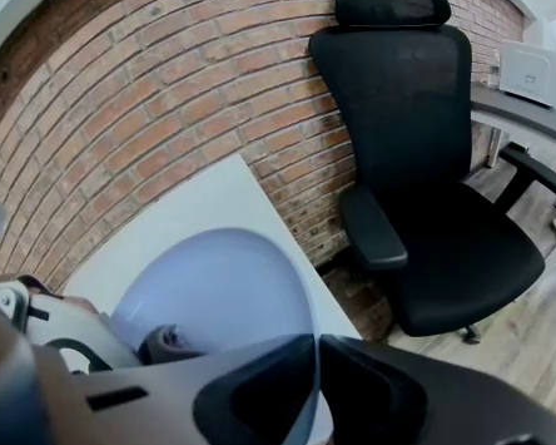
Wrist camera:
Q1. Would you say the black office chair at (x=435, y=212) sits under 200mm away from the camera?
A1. No

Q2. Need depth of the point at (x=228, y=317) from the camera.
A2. 173mm

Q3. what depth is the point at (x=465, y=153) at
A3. 444mm

